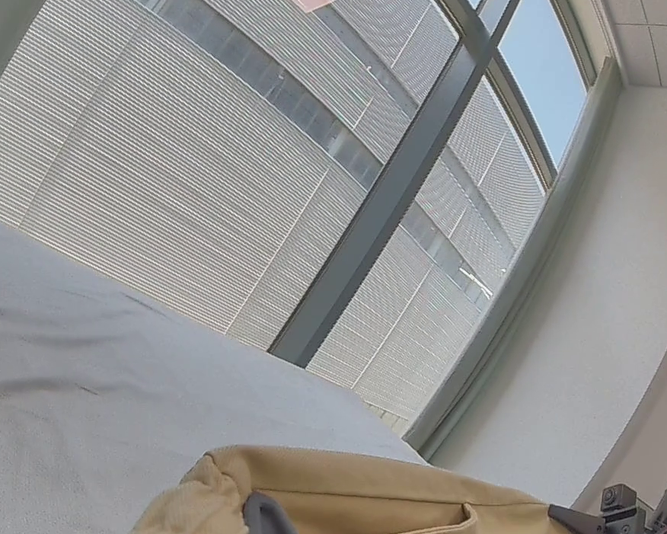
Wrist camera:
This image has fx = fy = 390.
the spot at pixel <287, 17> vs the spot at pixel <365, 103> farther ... the spot at pixel <365, 103>
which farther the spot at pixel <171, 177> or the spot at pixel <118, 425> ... the spot at pixel <171, 177>
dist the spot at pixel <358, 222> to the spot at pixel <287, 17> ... 0.79 m
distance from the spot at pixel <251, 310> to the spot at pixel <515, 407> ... 1.48 m
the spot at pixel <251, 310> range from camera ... 1.45 m
